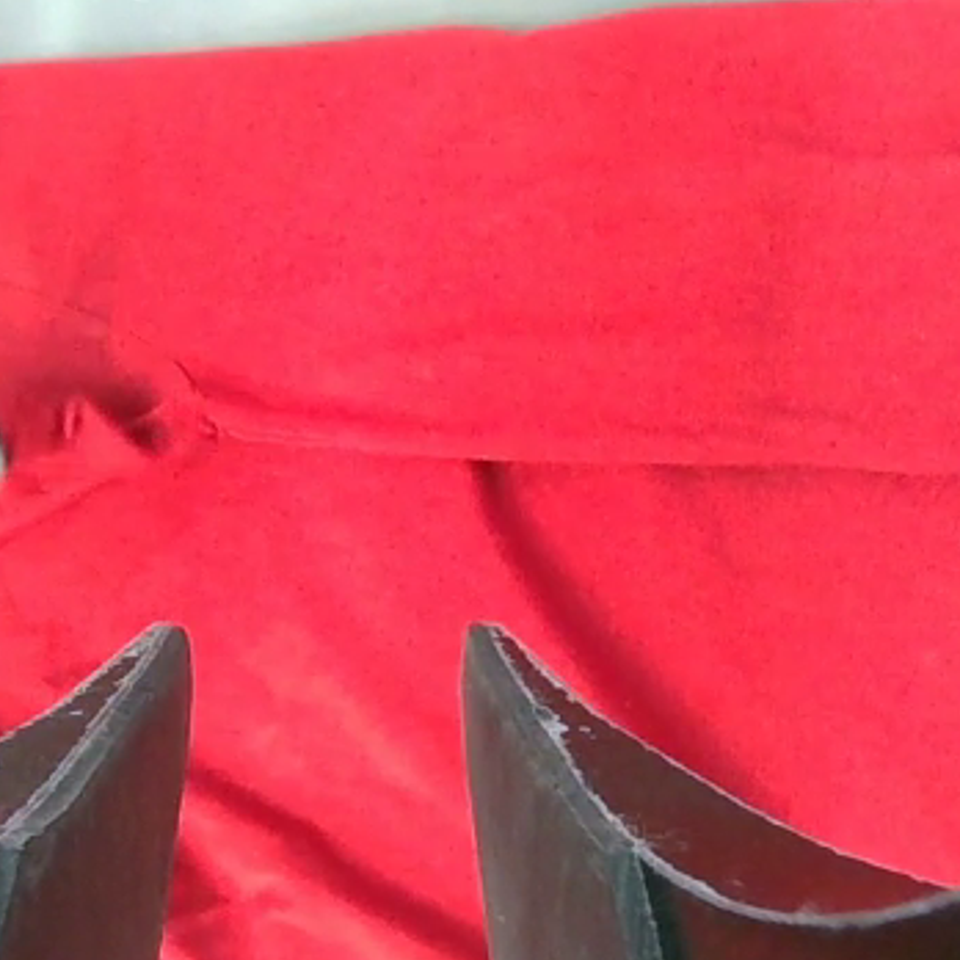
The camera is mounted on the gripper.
[request] How far laterally do the gripper fingers have to travel to be aligned with the red cloth @ (765, 357)? Use centimeters. Round it. Don't use digits.
[reply] eleven centimetres right
[request] gripper pushed 7.4 centimetres where it points... still short of the red cloth @ (765, 357)? (yes/no)
[reply] yes
